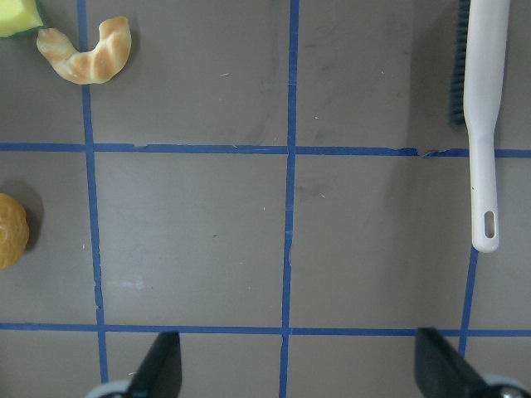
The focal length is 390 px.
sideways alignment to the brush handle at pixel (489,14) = Right: 21 centimetres
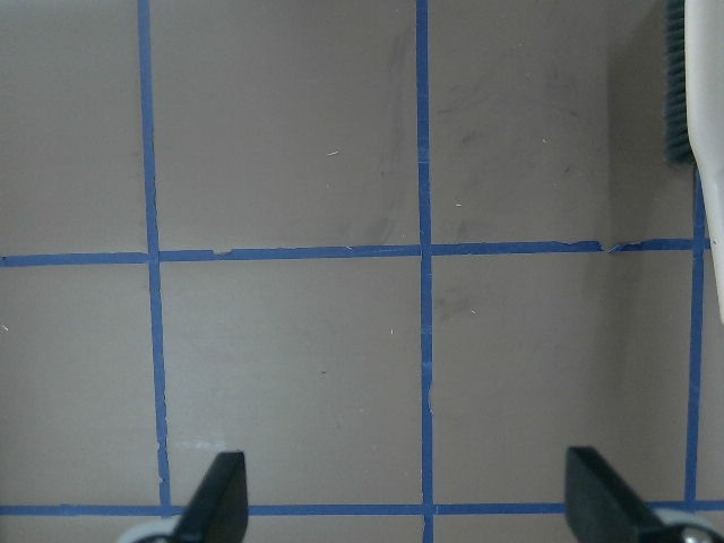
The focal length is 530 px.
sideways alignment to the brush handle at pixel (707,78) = Right: 24 centimetres
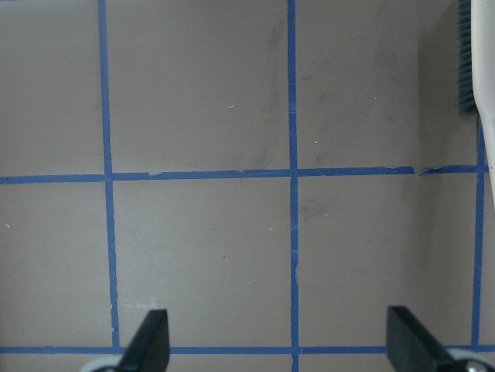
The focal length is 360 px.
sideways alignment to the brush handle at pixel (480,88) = Right: 24 centimetres
